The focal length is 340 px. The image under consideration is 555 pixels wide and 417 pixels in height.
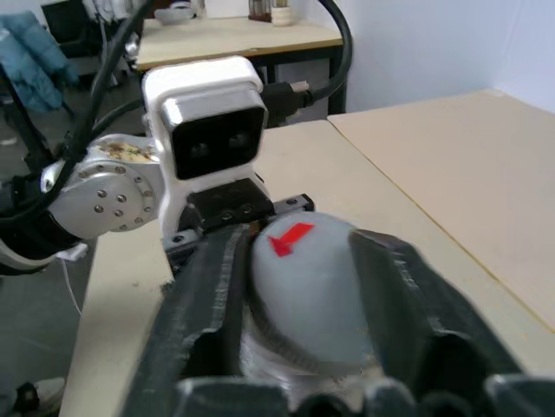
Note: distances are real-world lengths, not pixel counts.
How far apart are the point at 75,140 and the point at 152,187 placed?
0.058 metres

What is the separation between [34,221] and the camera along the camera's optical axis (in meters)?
0.215

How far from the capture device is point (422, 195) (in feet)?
1.488

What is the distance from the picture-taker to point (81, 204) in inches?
8.30

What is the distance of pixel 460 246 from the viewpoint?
370 mm

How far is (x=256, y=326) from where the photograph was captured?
98 millimetres

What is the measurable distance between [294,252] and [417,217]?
35.9 cm

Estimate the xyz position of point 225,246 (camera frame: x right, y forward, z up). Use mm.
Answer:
(-10, 77, -8)

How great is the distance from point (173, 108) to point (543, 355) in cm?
32.3

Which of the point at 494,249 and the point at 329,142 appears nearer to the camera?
the point at 494,249

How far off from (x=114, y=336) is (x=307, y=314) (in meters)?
0.274

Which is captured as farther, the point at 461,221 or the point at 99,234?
the point at 461,221

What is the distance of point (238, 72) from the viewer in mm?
142

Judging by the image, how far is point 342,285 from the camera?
0.302 ft

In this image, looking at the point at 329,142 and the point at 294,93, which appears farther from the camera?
the point at 329,142

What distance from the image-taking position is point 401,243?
7.7cm

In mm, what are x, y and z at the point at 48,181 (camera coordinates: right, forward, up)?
(-133, 205, 16)

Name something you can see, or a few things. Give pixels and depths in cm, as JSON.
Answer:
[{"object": "lid", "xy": [316, 294], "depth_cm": 9.2}]
